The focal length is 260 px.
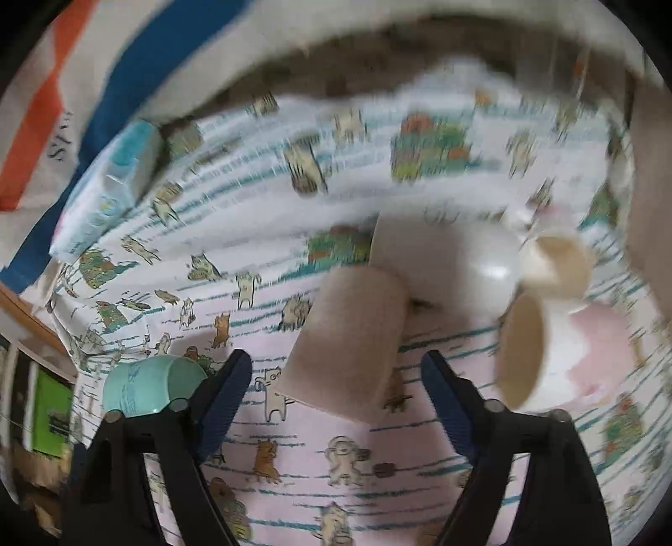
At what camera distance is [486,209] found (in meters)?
0.224

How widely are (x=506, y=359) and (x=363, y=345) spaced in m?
0.117

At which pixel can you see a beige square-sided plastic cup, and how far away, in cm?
(351,340), 15.8 cm

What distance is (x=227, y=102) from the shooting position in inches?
9.07

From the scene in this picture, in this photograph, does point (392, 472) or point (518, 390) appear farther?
point (392, 472)

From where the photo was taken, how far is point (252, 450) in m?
0.187

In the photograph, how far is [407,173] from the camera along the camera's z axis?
19.3 cm

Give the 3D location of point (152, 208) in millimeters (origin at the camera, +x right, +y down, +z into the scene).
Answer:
(-169, -69, 187)

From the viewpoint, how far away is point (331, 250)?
0.268 metres

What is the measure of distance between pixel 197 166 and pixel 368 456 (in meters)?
0.274

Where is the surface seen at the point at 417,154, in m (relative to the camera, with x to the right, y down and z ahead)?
(0.064, -0.102, 0.179)

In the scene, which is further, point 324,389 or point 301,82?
point 301,82

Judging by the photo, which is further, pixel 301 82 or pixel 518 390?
pixel 301 82

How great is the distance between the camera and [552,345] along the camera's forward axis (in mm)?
101

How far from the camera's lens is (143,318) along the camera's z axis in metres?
0.318

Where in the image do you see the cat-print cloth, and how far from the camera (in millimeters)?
[378, 471], 158 millimeters

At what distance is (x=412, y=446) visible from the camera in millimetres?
163

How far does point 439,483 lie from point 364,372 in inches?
4.47

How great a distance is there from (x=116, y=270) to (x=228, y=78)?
9.86 inches
